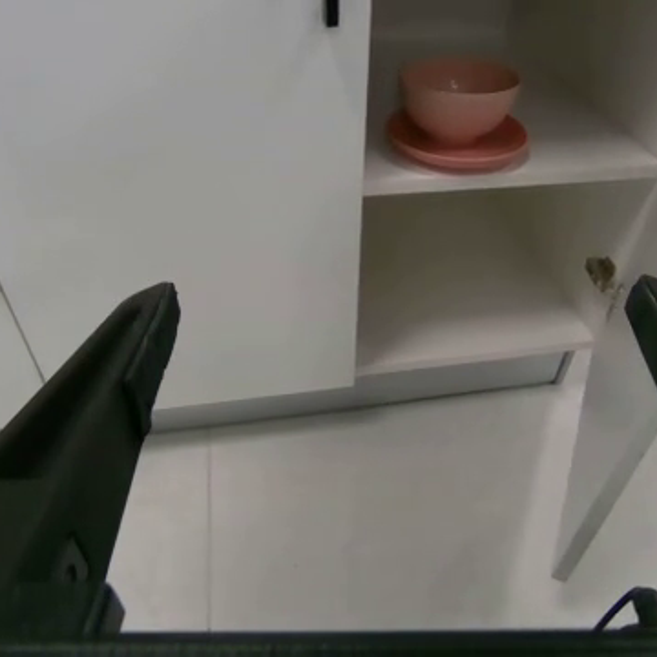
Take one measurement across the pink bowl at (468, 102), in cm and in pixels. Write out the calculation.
Actual size ≈ 12.4 cm
Edges: (406, 102), (513, 102)
Apparent size = 513 - 406 = 107 px
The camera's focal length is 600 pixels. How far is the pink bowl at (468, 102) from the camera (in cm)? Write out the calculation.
Depth = focal length × actual size / apparent size = 600 × 12.4 / 107 = 69.5 cm
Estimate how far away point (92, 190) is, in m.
0.584
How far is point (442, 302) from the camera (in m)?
0.949
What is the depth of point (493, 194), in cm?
113.5
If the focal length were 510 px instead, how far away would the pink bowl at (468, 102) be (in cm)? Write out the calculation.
Depth = focal length × actual size / apparent size = 510 × 12.4 / 107 = 59.1 cm
